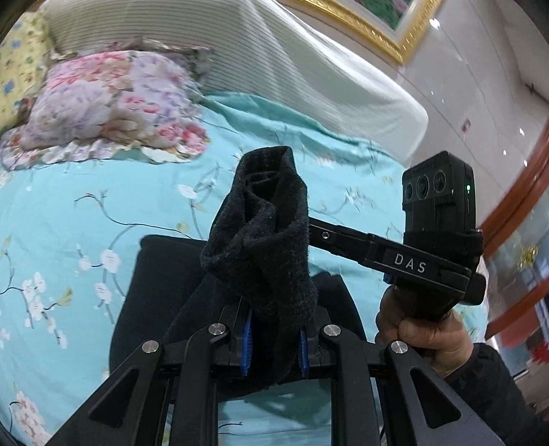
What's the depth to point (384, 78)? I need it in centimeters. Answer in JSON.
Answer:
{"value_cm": 58.5}
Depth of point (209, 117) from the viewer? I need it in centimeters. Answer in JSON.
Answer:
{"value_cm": 44.3}
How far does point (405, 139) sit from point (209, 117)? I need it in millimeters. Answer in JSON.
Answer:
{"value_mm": 735}
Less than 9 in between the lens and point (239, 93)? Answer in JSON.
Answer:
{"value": false}
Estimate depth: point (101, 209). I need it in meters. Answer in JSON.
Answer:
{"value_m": 0.237}
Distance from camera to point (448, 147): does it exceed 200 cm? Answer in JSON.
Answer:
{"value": false}
